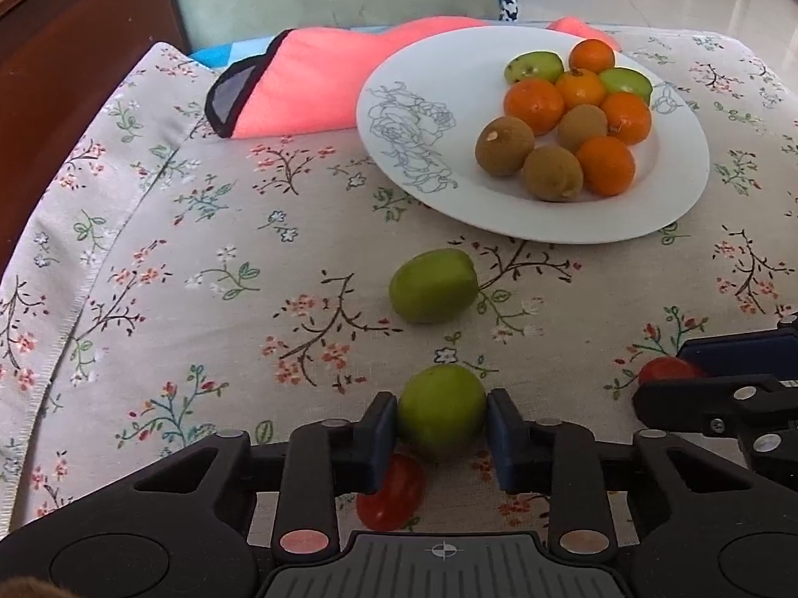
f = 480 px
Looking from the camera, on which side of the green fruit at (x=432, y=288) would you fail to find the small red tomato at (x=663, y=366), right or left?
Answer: Left.
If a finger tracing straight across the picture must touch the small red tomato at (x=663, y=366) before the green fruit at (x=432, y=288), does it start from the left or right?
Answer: Right.
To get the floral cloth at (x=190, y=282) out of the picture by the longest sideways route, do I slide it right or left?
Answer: Right.
